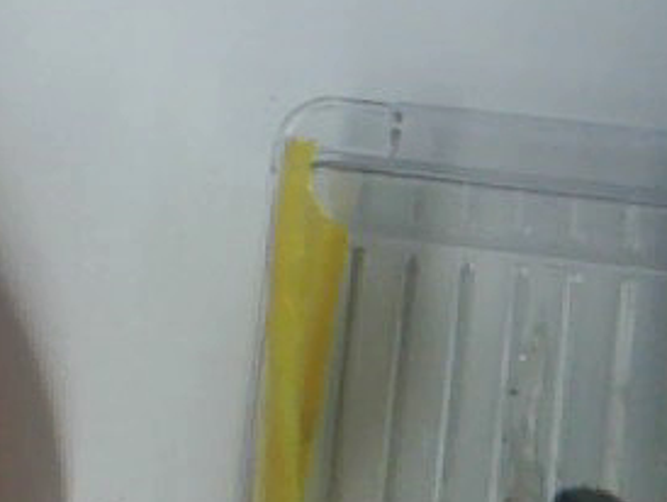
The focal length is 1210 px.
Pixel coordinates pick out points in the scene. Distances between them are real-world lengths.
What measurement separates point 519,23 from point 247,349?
8.9 centimetres

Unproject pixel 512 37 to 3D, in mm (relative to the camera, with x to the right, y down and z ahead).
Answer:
(37, -45, 262)

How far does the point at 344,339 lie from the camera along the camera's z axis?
0.825ft

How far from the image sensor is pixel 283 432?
18.7 cm

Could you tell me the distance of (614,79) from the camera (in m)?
0.261

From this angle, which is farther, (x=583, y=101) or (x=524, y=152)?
(x=583, y=101)

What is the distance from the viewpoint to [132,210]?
0.256m

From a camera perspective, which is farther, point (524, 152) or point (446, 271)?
point (446, 271)

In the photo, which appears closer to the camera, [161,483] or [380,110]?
[380,110]

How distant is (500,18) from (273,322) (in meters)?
0.108

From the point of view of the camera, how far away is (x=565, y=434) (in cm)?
25.1

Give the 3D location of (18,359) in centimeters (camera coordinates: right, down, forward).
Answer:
(-6.6, 2.3, 25.2)

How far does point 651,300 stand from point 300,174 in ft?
0.335

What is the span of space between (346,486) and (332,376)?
0.023 m

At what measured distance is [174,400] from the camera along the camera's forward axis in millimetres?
251

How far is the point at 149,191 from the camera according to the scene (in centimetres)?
25.6

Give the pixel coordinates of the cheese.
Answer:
[293, 444]

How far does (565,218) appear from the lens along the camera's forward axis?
9.84 inches
